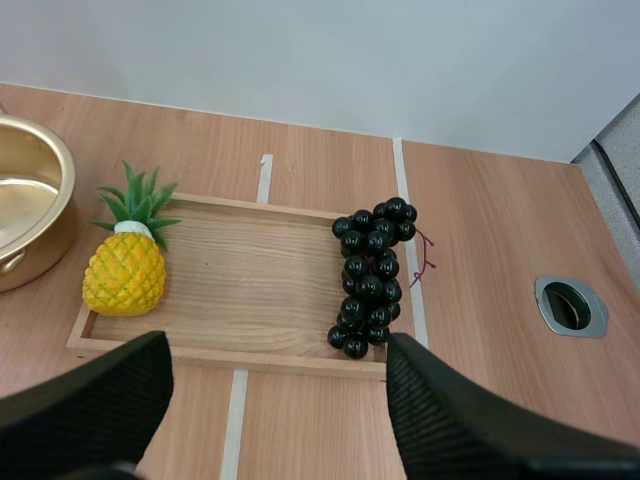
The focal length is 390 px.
Could you work out the distance between the spot at [577, 133] and the tray at [249, 280] (centimetres)? Answer in JSON. -> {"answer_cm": 46.6}
For the spot at [28, 161] and the spot at [577, 133], which is farther from the camera? Answer in JSON. -> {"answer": "spot at [577, 133]"}
What's the depth to the spot at [179, 88] (centimetres)? Answer in JSON. -> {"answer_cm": 45.6}
